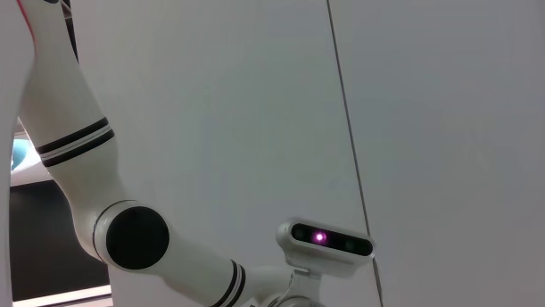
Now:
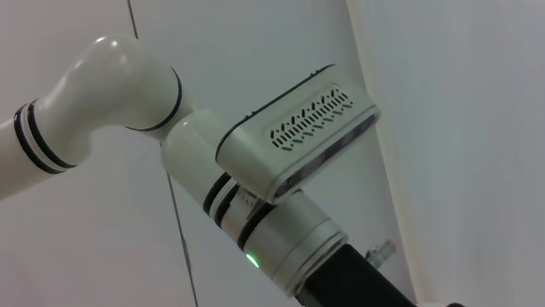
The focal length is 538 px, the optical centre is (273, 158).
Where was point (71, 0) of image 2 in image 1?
[282, 23]
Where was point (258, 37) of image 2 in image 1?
[466, 52]
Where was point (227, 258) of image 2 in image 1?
[419, 284]
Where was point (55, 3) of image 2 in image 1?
[268, 27]
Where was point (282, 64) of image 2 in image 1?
[492, 80]
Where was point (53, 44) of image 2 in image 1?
[263, 65]
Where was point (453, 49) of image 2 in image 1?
out of view
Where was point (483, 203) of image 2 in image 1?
out of view
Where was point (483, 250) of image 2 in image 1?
out of view
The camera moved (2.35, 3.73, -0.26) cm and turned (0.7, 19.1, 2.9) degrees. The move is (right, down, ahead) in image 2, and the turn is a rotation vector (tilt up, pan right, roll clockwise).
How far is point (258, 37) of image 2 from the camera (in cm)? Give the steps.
In image 1: (466, 52)
Lens distortion: small
Without the rotation = (466, 52) rotated by (-0.7, -19.1, -2.9) degrees = (274, 60)
Shift in y = 60 - 37 = 23 px
Pixels from centre = 60 - 158 = -98 px
Depth = (focal length * move down - pixels from centre * move ahead) / shift = (538 * 3.73 - (-98) * (-0.26)) / 23 = (2006.74 - 25.48) / 23 = 1981.26 / 23 = 86.1 cm
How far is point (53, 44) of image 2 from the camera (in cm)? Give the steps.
In image 1: (263, 65)
Lens distortion: small
Without the rotation = (263, 65) rotated by (-0.7, -19.1, -2.9) degrees = (71, 71)
Shift in y = 71 - 44 = 27 px
Pixels from centre = 71 - 158 = -87 px
Depth = (focal length * move down - pixels from centre * move ahead) / shift = (538 * 3.73 - (-87) * (-0.26)) / 27 = (2006.74 - 22.62) / 27 = 1984.12 / 27 = 73.5 cm
